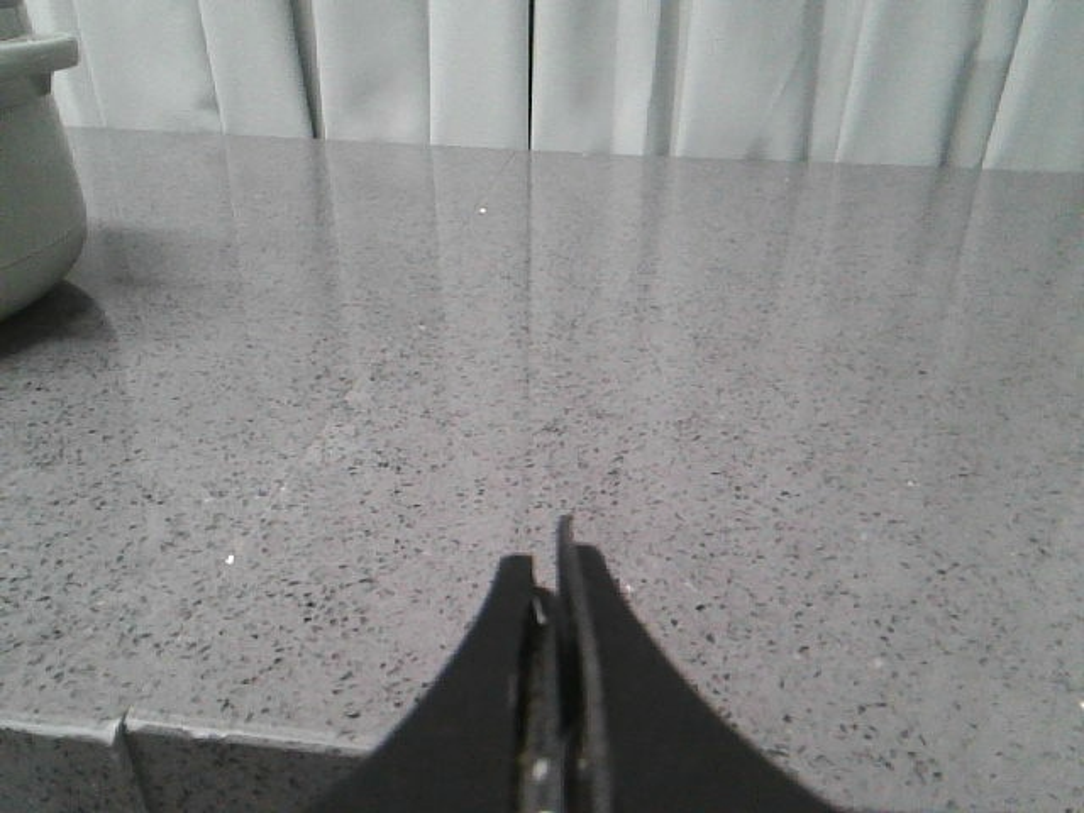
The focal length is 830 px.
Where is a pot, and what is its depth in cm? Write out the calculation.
Position in the image: (43, 215)
Endpoints: (43, 36), (43, 293)
Span in pixels = 293 − 36 = 257 px
True span ≈ 11.3 cm
Distance from the camera = focal length × true span / span in pixels = 830 × 11.3 / 257 = 36.5 cm
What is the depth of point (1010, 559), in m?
0.251
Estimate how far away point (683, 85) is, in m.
0.723
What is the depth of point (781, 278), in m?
0.467
